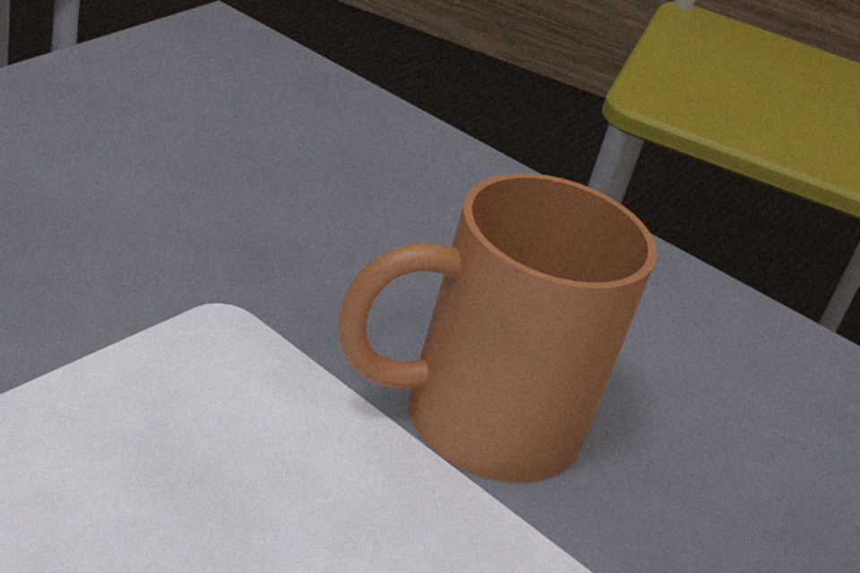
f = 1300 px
**Question:** what is distance of the mug at (512,323) to the camera
A) 22 cm B) 11 cm C) 44 cm
**Answer:** C

**Question:** Which object, the spot at pixel (737,129) or the spot at pixel (640,274), has more distance to the camera?
A) the spot at pixel (640,274) B) the spot at pixel (737,129)
**Answer:** B

**Question:** If you measured straight from the mug at (512,323) to the spot at pixel (737,129) with a ruler, what would you get?
A) 59 cm B) 118 cm C) 29 cm
**Answer:** B

**Question:** From the camera, how far is the spot at pixel (533,209)?
A) 48 cm B) 511 cm C) 233 cm D) 106 cm
**Answer:** A

